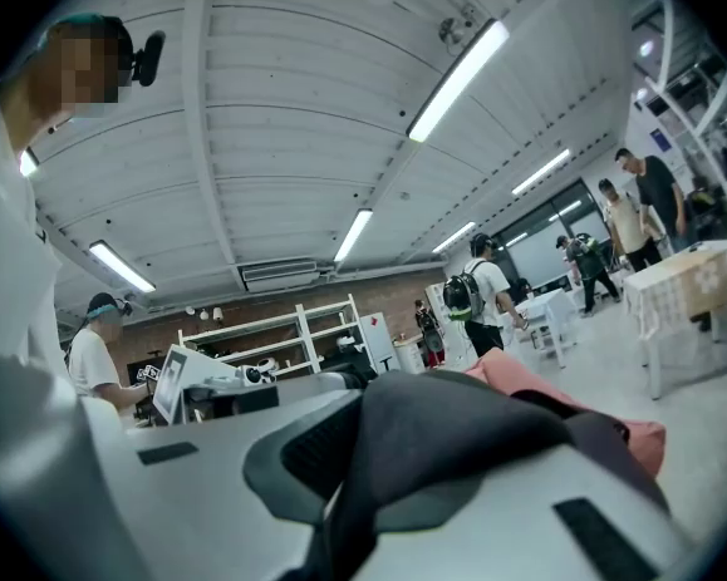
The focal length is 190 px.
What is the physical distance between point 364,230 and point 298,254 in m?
1.262

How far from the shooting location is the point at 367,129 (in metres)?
1.538

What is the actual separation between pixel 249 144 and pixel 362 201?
5.225 ft

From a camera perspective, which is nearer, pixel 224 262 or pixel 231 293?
pixel 224 262

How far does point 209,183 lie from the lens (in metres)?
1.427

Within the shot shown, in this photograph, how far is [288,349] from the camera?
3330 millimetres

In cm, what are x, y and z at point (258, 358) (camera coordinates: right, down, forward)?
(-180.5, 114.0, 291.5)

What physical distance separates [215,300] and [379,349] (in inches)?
127.31

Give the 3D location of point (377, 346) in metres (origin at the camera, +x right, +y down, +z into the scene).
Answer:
(0.250, 1.038, 3.385)

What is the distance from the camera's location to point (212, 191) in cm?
152.3

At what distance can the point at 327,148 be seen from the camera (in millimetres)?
1635

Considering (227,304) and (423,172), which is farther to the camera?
(227,304)

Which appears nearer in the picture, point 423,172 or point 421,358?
point 423,172

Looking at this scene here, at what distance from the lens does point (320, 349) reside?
3.453m

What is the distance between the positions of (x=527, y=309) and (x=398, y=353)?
8.516 feet

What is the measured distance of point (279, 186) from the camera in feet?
6.159

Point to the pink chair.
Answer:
(534, 380)

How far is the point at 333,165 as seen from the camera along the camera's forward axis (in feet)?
6.063
